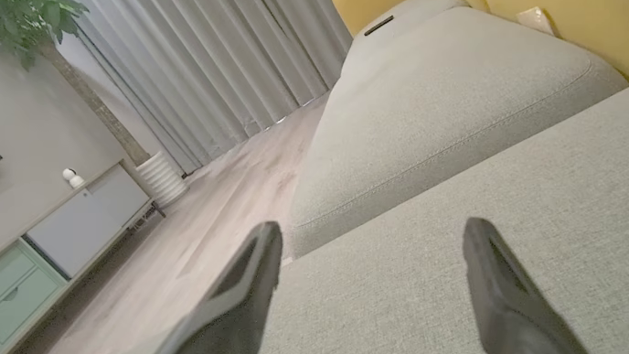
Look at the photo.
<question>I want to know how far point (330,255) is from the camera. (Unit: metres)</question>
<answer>Close to 0.459 m.</answer>
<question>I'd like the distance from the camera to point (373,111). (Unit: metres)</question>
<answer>It's 0.867 m away.</answer>
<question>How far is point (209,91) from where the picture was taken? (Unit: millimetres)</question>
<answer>About 4069 mm.</answer>
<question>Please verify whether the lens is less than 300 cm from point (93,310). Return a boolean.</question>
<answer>True</answer>
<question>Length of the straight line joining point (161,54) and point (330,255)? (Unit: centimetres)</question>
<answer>~392.5 cm</answer>
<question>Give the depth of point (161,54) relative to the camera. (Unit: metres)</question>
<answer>It's about 3.998 m away.</answer>
